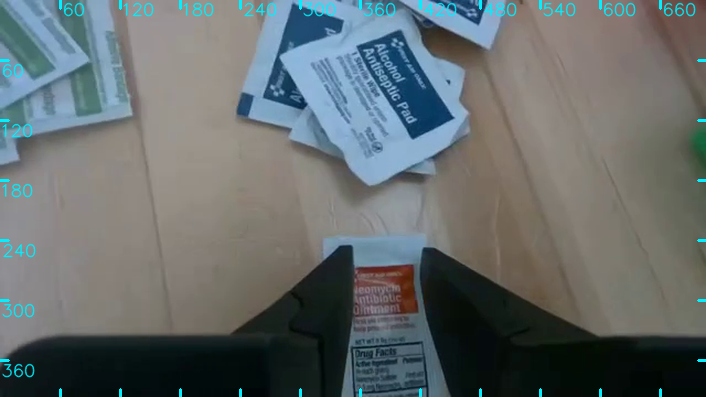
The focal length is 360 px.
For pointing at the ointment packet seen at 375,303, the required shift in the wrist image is down.
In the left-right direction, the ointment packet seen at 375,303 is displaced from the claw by 0.004 meters left.
